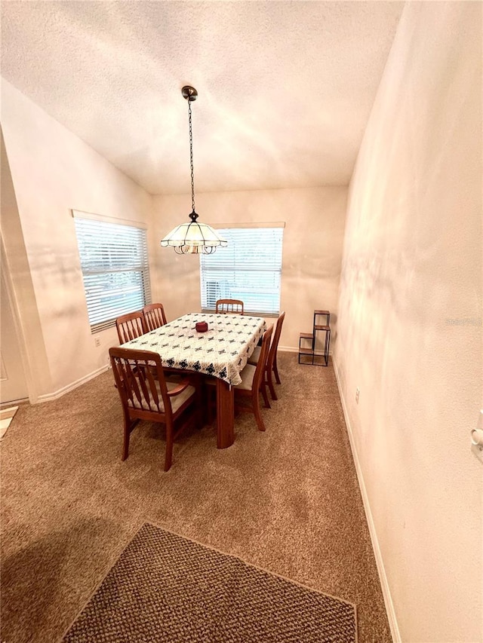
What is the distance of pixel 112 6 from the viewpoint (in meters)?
1.48

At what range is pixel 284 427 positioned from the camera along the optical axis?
7.12ft

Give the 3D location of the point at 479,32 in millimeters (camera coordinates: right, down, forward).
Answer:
(650, -789, 658)

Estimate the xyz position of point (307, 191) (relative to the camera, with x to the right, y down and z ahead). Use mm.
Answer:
(932, -1842, 3402)

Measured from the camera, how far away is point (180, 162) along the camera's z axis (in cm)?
306

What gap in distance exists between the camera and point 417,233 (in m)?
0.98

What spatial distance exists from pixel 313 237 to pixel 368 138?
148cm

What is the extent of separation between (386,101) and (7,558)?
11.3 feet

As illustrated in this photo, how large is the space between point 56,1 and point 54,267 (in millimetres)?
1945

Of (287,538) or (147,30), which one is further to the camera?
(147,30)

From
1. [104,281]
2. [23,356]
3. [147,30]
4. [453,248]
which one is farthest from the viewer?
[104,281]

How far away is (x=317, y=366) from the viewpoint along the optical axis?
11.2 feet

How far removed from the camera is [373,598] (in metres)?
1.08

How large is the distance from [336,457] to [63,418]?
2454 millimetres

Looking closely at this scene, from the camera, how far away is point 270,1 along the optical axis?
54.7 inches

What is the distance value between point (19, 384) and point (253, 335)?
97.9 inches

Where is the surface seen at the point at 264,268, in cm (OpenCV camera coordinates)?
(37, -84, 385)

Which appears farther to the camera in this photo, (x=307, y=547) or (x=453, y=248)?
(x=307, y=547)

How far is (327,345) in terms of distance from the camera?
350cm

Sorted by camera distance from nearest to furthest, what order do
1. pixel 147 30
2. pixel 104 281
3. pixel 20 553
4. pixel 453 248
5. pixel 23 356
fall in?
1. pixel 453 248
2. pixel 20 553
3. pixel 147 30
4. pixel 23 356
5. pixel 104 281

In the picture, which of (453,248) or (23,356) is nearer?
(453,248)

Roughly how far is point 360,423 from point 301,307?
7.46 feet

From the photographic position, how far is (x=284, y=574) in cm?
117
